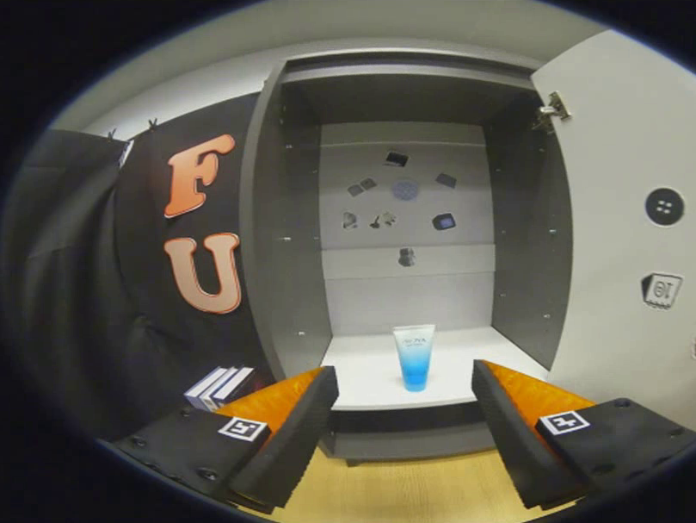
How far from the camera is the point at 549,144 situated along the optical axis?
293 millimetres

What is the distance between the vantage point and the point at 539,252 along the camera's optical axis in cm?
36.5

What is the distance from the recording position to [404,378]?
366mm

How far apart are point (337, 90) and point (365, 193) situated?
0.262m

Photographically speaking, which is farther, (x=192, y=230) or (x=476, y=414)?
(x=192, y=230)

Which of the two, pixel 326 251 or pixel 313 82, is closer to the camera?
pixel 313 82

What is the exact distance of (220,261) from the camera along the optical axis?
783 mm

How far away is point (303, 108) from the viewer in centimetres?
42.6

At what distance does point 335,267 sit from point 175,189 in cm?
70.2

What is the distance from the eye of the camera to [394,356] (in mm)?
487

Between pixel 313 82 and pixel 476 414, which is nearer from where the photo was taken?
pixel 313 82

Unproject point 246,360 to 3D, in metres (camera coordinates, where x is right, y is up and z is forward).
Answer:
(-0.338, -0.350, 0.811)

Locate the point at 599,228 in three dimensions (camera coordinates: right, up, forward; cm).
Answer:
(27.0, 4.7, 21.6)

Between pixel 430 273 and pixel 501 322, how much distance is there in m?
0.196

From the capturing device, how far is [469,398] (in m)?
0.328

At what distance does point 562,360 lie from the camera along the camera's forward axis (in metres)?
0.282

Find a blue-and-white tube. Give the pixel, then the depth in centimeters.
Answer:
(414,357), 34.5 centimeters

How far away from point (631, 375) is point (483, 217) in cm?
47.0
